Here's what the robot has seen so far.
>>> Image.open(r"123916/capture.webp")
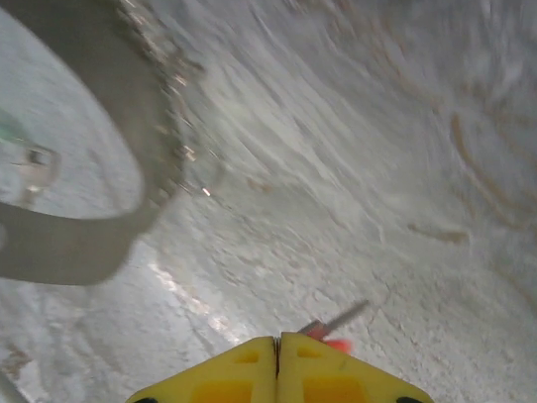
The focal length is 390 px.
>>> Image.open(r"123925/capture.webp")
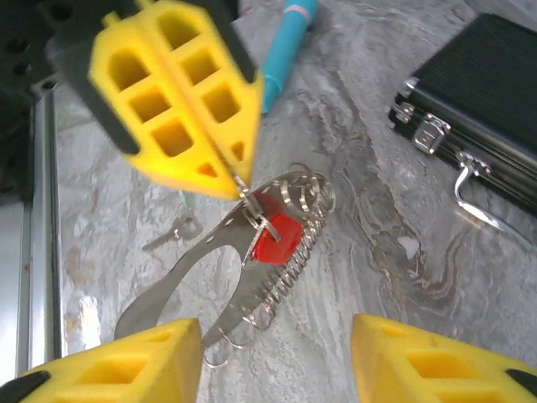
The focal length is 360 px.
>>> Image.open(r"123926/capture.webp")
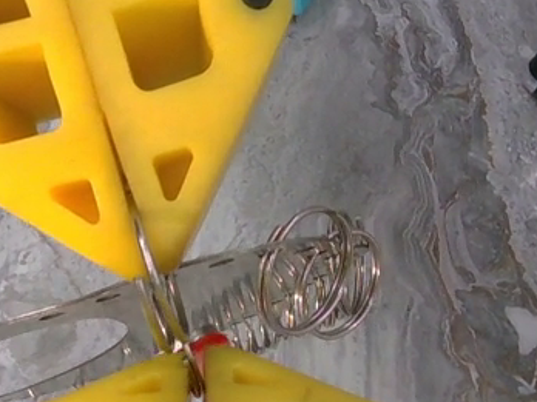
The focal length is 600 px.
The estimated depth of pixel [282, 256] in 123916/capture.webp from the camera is seven inches.
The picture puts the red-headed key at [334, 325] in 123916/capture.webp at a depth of seven inches.
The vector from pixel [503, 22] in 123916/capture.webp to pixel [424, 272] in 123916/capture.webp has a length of four inches.
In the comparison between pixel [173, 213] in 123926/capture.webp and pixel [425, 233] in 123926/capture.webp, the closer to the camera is pixel [173, 213] in 123926/capture.webp.
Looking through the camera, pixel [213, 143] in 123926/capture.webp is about three inches away.
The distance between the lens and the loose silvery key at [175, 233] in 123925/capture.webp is twelve inches.
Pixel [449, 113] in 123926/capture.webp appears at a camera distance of fourteen inches.
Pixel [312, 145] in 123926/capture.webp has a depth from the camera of thirteen inches.
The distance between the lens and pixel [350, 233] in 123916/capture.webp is seven inches.
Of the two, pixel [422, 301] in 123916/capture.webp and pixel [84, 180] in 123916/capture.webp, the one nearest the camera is pixel [422, 301] in 123916/capture.webp.
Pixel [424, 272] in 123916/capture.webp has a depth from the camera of six inches.
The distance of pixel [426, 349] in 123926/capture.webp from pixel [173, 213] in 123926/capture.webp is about nine inches.
